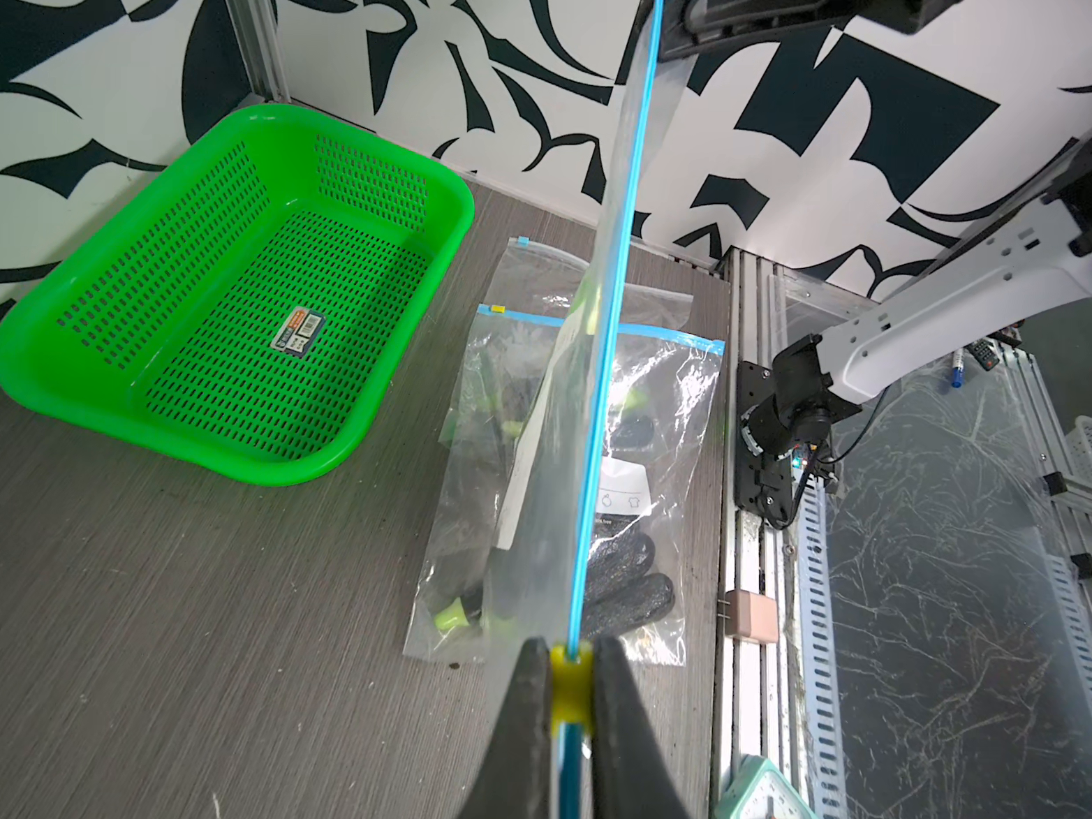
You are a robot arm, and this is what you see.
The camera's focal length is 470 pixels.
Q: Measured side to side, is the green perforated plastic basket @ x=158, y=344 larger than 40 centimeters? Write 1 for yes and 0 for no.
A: 0
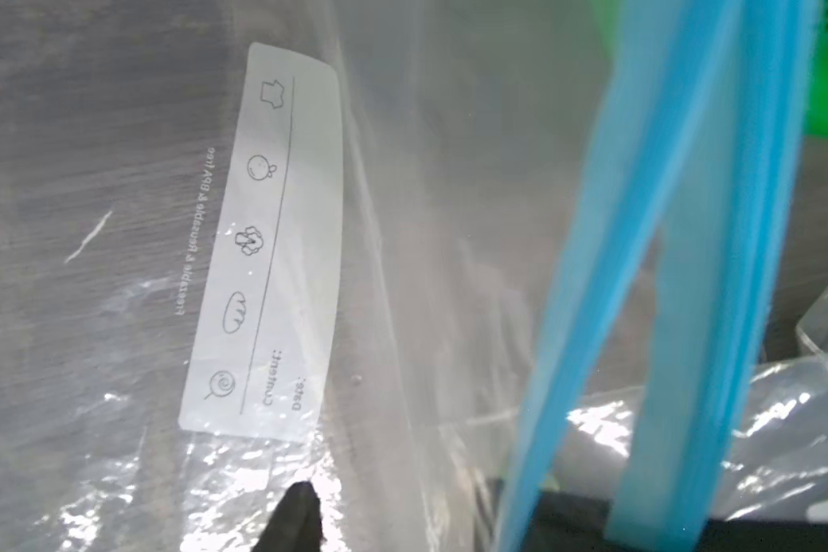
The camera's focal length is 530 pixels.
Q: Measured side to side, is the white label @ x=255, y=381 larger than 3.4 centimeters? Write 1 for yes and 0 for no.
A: 1
